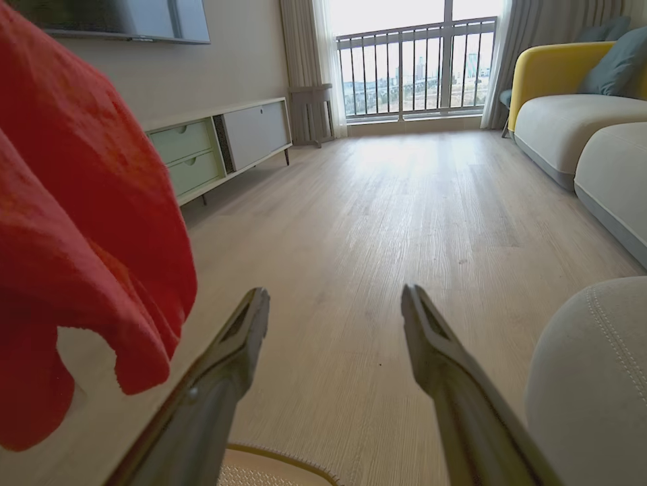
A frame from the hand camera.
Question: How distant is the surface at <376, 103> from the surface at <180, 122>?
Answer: 259 cm

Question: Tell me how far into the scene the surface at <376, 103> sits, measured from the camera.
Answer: 361 cm

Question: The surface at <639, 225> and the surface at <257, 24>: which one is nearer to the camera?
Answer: The surface at <639, 225>

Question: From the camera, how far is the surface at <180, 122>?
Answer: 156 cm

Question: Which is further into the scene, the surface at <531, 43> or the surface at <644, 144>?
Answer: The surface at <531, 43>

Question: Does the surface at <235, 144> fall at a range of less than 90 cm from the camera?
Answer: No

